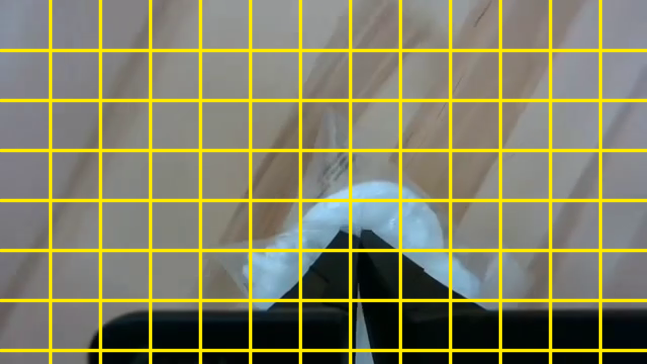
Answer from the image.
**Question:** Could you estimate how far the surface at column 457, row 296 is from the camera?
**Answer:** 64 millimeters.

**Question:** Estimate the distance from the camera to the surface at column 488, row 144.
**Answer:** 138 millimeters.

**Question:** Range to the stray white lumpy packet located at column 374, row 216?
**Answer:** 123 millimeters.

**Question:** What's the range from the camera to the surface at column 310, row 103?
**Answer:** 122 millimeters.

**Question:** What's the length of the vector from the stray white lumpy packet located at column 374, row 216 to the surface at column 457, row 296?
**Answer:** 61 millimeters.

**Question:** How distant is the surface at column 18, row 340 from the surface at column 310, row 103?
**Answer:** 136 millimeters.

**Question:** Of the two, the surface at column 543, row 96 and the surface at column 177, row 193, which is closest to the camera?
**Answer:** The surface at column 177, row 193.

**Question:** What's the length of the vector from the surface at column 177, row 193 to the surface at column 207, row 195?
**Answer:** 11 millimeters.

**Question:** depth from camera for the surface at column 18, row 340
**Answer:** 117 millimeters.

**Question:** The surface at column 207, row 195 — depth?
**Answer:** 121 millimeters.

